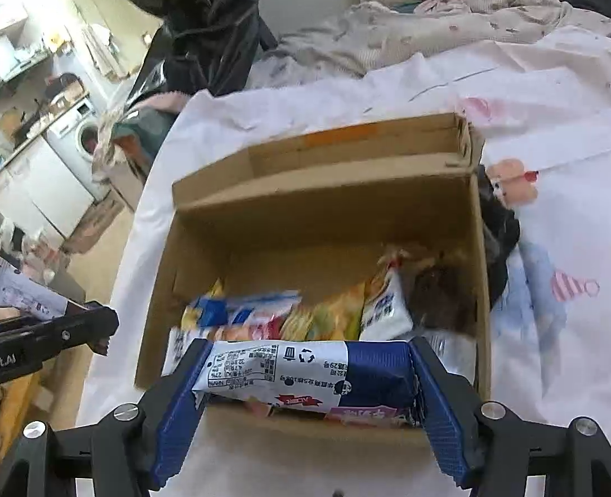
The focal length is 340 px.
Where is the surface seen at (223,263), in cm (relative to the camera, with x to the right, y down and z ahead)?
(-9.7, 1.8, 39.9)

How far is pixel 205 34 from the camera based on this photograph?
2.450 feet

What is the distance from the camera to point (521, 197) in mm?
349

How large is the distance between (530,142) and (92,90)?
10.763ft

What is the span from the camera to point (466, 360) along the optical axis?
0.673 ft

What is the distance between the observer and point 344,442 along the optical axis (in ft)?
0.84

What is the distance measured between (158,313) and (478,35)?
2.928ft

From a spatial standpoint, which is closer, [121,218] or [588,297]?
[588,297]

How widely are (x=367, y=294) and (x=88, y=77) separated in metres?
3.27

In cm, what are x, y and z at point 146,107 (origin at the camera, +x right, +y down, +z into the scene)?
(-31.2, -27.7, 58.1)

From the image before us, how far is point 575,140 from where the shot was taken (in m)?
0.35

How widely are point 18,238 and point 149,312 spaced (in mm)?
2322

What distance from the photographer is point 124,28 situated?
2.63 meters

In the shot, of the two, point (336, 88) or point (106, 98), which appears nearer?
point (336, 88)

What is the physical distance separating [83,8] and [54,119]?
1231mm

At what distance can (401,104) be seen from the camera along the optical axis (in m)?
0.61

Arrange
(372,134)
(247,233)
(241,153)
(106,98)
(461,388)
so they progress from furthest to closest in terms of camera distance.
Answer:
(106,98), (241,153), (372,134), (247,233), (461,388)

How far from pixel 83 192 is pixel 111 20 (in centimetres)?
181.6

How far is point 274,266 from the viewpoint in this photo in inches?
14.92

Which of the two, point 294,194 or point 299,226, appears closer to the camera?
point 294,194

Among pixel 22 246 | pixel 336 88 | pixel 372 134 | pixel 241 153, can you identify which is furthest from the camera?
pixel 22 246

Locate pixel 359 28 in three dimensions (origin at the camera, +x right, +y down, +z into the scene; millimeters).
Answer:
(193, -805, 1058)

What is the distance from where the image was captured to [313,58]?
2.983 ft
